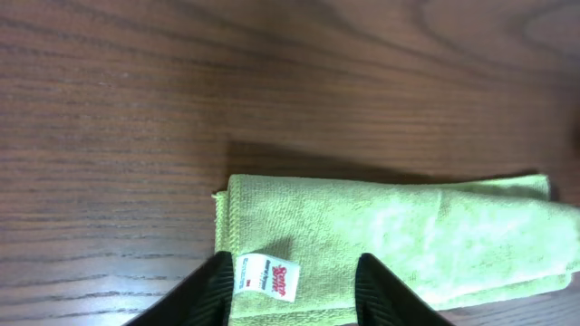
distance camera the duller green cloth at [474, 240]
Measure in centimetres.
Estimated at 21 cm.
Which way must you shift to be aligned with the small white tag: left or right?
The answer is left.
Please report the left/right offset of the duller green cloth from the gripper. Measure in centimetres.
It's 13 cm to the right.
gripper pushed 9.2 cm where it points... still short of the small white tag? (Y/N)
N
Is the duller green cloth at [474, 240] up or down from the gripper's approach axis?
It's down in the gripper's frame.
